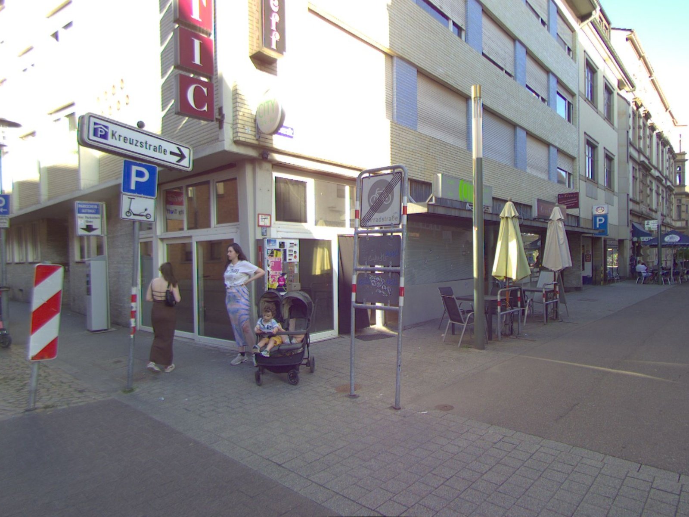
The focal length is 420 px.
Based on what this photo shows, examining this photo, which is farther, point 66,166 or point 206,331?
point 66,166

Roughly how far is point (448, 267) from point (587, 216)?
1394cm

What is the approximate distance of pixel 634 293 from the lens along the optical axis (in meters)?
16.0

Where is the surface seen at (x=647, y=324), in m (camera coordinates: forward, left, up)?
(8.92, -6.67, -1.40)

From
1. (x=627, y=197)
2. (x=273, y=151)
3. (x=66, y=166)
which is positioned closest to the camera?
(x=273, y=151)

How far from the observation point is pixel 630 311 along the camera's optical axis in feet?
36.4

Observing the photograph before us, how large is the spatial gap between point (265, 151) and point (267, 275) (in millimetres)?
1905

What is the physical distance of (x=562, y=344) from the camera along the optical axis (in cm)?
713

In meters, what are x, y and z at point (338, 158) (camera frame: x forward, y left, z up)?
(7.98, 0.10, 1.79)

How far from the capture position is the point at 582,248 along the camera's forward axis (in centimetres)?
2304

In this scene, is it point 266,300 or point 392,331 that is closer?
point 266,300

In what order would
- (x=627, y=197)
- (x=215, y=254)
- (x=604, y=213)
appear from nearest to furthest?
1. (x=215, y=254)
2. (x=604, y=213)
3. (x=627, y=197)

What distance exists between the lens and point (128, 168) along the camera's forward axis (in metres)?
5.62

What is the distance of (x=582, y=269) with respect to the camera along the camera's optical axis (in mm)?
23082

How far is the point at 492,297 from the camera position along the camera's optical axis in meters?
7.95

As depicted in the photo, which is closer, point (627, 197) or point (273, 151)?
point (273, 151)

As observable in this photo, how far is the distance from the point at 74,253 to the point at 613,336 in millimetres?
14820

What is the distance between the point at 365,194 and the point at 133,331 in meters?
6.71

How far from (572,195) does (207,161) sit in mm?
14240

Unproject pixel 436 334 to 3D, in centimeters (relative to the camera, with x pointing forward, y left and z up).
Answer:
(823, -183, -143)

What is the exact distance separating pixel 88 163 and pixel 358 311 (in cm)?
909

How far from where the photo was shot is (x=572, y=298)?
14049 millimetres

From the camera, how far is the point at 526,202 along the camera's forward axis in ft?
48.7
